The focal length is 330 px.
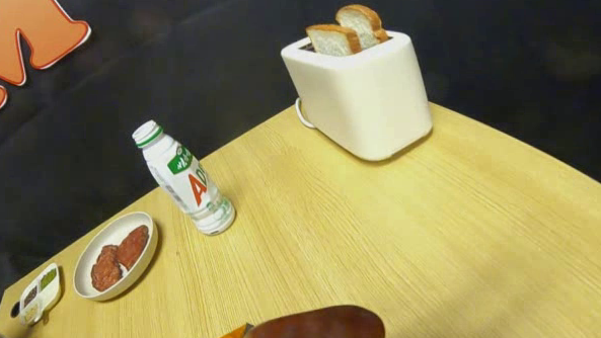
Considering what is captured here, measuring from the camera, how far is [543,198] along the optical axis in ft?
0.888

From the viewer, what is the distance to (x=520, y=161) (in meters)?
0.323

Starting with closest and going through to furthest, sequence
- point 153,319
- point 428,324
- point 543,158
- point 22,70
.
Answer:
1. point 428,324
2. point 543,158
3. point 153,319
4. point 22,70

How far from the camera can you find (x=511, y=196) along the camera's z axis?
11.56 inches

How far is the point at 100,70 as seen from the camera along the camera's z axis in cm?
55.5

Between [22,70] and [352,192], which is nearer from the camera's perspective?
[352,192]

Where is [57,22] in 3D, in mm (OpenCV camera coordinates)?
(-478, -354, 457)

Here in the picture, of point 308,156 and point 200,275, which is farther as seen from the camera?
point 308,156

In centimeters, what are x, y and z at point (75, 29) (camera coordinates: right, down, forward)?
(-44.3, -33.5, 48.5)

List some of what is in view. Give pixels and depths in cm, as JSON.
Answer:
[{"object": "wooden table", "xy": [426, 250], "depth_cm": 29.5}, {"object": "white toaster", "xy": [361, 82], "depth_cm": 33.6}, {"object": "small bottle", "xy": [184, 179], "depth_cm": 39.3}]

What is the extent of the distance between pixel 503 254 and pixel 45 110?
0.825m

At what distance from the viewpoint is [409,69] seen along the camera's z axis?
1.122 feet

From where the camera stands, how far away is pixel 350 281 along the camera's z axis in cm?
30.2

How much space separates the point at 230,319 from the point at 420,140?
0.355 metres

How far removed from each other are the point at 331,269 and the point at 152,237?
0.305 meters

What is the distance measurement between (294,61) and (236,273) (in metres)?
0.329

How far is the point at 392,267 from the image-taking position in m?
0.295

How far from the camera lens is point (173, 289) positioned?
1.274ft
